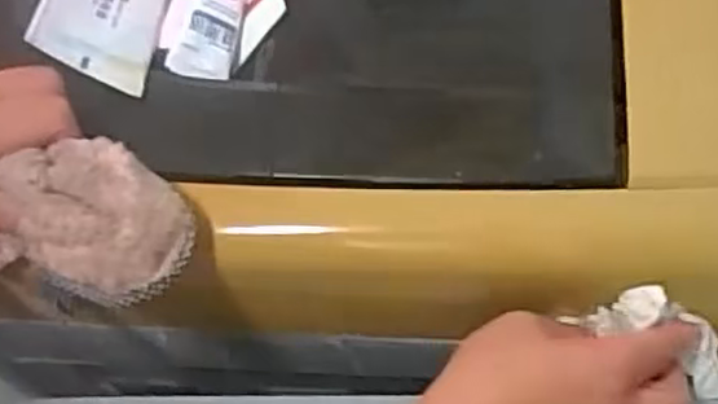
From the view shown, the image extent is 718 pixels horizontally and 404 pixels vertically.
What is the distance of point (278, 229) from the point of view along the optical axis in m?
0.424

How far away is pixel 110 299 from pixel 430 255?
0.145 m

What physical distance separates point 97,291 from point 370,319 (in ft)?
0.466

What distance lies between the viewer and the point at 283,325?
472 millimetres

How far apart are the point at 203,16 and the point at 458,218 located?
16.8 centimetres

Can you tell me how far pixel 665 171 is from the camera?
0.403 metres

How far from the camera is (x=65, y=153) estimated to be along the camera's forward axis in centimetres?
39.9

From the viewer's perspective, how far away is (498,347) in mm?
376

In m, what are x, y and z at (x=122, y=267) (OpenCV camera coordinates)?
(-0.101, 0.028, 0.378)

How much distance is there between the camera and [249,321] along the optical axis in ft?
1.547

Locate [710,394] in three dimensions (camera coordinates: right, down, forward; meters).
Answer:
(0.178, 0.098, 0.450)

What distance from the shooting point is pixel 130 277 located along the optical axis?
0.379 metres

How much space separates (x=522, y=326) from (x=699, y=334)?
0.344ft

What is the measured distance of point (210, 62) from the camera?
1.524 ft

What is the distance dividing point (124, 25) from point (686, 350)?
1.052 feet

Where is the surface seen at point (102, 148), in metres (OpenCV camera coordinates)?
(-0.114, -0.023, 0.398)

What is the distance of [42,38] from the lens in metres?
0.429

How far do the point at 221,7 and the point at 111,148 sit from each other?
10.7cm
